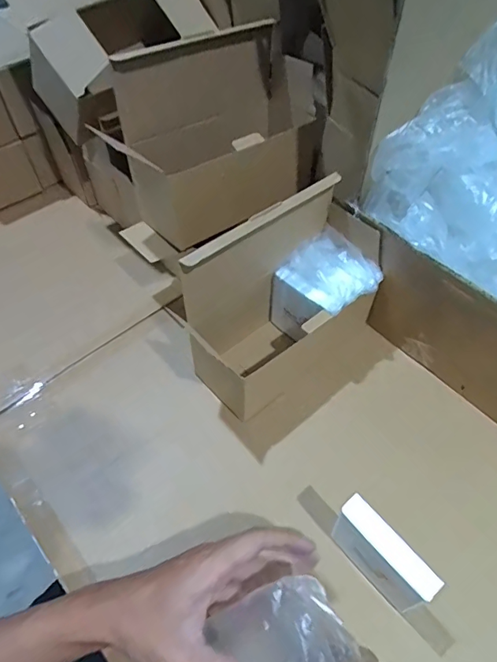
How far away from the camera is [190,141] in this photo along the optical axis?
565 millimetres

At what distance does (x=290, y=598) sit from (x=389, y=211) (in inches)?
15.86

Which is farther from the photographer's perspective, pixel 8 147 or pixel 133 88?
pixel 8 147

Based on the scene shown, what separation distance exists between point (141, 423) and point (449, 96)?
1.570ft

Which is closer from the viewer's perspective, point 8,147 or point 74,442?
point 74,442

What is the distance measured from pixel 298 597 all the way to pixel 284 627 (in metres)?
0.024

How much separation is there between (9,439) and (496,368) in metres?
0.529

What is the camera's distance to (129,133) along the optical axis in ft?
1.673

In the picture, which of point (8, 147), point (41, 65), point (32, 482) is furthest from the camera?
point (8, 147)

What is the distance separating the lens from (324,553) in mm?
424

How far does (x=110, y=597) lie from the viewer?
1.076 ft

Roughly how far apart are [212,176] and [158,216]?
3.17 inches

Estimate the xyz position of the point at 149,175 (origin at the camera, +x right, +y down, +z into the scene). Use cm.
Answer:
(-10.4, -16.4, 46.5)

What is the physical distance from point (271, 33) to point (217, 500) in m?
0.545

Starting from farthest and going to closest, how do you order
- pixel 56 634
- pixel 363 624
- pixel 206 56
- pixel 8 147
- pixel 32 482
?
pixel 8 147 > pixel 206 56 > pixel 32 482 > pixel 363 624 > pixel 56 634

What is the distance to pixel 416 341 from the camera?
1.727ft

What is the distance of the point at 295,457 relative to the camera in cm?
46.5

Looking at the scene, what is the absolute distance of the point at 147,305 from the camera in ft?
1.972

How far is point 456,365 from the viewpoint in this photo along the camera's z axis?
503 millimetres

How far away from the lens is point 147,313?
59.7 centimetres

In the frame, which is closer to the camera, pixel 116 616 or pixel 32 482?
pixel 116 616

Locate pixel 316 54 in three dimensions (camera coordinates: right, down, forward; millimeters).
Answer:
(86, -350, 556)

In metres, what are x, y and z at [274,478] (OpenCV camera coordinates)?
(0.027, 0.154, 0.457)
